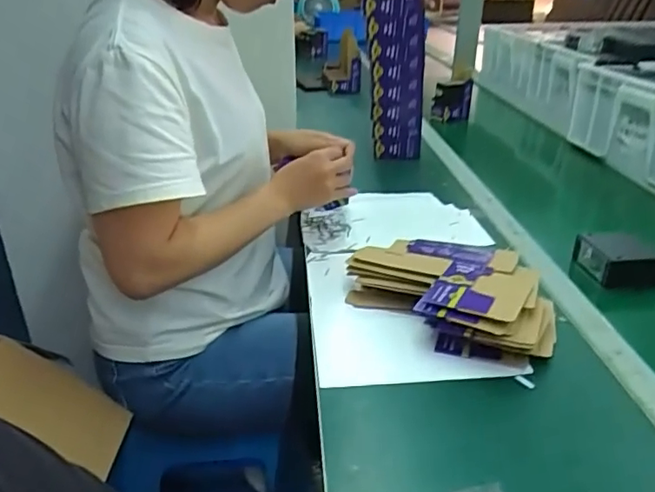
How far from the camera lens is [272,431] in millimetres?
851

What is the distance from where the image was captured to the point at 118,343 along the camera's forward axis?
765mm

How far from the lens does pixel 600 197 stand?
124.6 centimetres

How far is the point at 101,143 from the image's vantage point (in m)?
0.57

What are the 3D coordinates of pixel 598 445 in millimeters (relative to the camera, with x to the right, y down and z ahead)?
(233, 172, 487)

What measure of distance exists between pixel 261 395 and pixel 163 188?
1.169 feet

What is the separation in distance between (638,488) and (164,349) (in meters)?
0.56

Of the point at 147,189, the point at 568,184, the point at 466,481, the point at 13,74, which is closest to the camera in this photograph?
the point at 466,481

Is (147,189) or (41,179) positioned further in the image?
(41,179)

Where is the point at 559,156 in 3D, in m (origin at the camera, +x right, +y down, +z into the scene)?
(0.597, -0.230, 1.460)

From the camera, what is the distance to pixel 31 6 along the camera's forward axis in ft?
2.74

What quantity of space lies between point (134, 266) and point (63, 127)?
0.621ft

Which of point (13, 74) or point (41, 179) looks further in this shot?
point (41, 179)

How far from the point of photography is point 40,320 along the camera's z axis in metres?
1.43

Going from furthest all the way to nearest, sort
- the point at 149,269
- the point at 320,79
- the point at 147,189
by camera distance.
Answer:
the point at 320,79 → the point at 149,269 → the point at 147,189

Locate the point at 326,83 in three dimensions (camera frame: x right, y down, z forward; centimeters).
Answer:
(-0.4, -53.3, 185.3)

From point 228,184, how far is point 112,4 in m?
0.24

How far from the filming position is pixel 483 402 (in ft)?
1.74

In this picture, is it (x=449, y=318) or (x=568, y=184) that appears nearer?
(x=449, y=318)

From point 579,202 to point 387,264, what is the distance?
2.740 ft

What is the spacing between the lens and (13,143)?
3.504 feet

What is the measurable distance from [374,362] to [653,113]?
759mm

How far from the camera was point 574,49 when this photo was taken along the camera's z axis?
60.12 inches
